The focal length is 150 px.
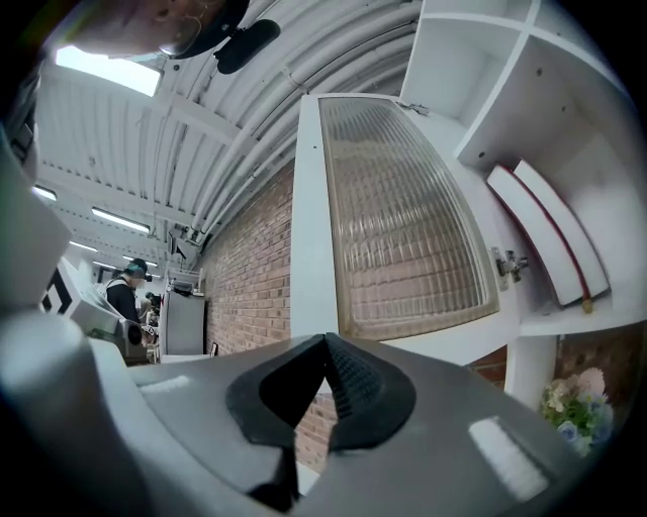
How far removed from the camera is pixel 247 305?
106.5 cm

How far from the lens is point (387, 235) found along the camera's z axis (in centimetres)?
15.9

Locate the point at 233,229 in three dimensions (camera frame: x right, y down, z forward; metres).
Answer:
(-1.117, -0.332, 1.713)

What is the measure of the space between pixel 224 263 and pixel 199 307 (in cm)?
88.8

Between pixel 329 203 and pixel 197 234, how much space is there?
298.1 centimetres

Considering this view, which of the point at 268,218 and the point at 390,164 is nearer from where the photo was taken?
the point at 390,164

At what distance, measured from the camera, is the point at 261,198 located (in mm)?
1363

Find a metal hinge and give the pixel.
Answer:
(507, 266)

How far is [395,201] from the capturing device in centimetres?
17.2

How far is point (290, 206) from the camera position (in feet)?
3.213

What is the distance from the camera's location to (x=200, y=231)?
2.070m

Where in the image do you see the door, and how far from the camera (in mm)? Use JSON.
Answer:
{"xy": [404, 223], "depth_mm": 162}

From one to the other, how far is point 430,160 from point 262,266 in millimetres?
1059

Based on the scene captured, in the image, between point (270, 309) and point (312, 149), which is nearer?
point (312, 149)

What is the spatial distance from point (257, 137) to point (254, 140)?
46 mm

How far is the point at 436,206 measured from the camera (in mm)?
168

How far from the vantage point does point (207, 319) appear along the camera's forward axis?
5.735 feet

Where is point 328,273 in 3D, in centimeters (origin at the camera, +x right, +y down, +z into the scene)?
(0.4, 1.6, 14.6)
